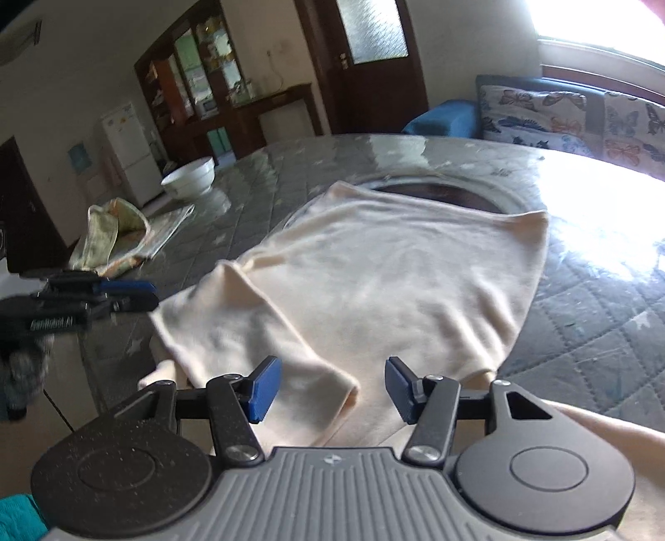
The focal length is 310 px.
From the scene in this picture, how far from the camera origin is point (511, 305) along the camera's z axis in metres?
0.200

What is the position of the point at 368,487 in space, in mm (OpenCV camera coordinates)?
(6, 36, 47)

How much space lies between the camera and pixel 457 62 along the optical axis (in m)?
1.407

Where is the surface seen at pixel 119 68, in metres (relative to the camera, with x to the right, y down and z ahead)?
(-2.999, -3.106, 2.696)

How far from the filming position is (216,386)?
0.277 feet

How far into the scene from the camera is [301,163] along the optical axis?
596 millimetres

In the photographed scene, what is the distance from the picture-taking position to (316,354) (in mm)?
204

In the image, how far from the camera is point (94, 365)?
10.76 inches

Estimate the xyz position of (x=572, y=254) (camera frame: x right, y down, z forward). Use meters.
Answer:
(0.227, -0.033, 0.227)

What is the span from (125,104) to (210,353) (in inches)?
176.24

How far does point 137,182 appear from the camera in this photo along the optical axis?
129.32 inches

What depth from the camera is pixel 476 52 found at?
1.292 meters

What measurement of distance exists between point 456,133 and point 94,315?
1392 mm

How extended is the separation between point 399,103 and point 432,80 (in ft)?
1.348

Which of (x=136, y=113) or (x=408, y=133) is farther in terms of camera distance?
(x=136, y=113)

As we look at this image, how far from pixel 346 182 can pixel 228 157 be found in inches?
151.10

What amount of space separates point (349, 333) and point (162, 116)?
4.770 metres

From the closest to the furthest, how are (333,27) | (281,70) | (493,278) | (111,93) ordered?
(493,278)
(333,27)
(281,70)
(111,93)

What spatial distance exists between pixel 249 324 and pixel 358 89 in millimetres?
2483

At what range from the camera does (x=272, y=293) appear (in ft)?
0.935

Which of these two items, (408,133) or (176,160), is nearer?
(408,133)

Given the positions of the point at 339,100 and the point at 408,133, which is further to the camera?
the point at 339,100

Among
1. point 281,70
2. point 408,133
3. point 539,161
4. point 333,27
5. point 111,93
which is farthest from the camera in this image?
point 111,93
